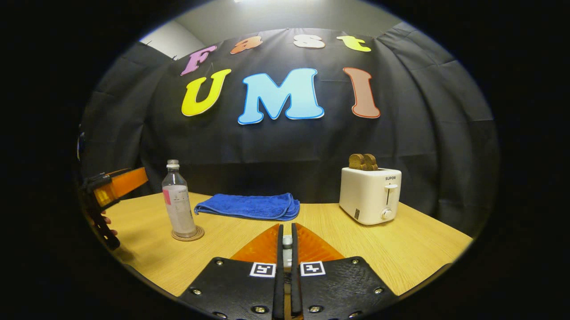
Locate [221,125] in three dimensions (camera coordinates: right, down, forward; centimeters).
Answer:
(-28.7, -19.4, 56.6)

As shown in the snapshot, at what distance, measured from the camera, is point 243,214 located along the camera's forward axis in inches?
16.11

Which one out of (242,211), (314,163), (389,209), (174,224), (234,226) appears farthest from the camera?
(314,163)

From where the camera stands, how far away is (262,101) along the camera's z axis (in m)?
0.54

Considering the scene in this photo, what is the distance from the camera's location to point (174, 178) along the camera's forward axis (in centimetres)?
23.1

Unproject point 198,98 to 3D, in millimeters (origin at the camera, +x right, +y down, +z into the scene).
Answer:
(-456, -387, 565)

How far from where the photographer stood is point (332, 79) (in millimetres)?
510

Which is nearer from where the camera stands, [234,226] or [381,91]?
[234,226]

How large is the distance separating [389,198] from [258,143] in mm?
501

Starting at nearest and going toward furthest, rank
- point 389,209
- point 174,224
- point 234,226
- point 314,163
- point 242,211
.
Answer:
point 174,224
point 389,209
point 234,226
point 242,211
point 314,163

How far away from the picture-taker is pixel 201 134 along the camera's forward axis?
0.57 m

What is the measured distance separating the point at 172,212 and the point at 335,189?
1.784 feet

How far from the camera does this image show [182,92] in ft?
1.85

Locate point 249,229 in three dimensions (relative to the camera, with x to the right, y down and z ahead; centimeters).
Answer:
(-9.7, 19.8, 33.0)

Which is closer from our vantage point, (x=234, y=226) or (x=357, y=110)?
(x=234, y=226)

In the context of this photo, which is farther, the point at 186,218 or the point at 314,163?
the point at 314,163

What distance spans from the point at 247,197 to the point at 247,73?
2.160 ft

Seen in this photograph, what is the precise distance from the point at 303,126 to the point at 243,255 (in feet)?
1.71

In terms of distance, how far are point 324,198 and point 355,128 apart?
348mm

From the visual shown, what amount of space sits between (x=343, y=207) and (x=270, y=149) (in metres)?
0.37

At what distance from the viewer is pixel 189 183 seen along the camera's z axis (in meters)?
0.60

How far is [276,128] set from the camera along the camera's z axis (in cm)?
54.2

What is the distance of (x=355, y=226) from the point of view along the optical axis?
0.31 m
